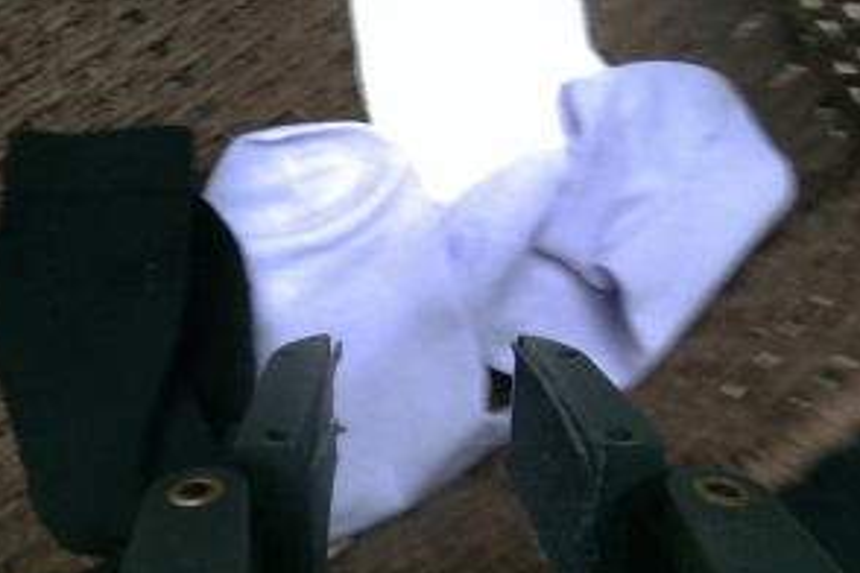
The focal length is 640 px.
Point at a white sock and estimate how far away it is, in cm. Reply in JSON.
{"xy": [317, 197], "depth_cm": 21.3}
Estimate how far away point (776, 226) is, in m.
0.220
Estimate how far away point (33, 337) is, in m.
0.183
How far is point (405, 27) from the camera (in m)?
0.213
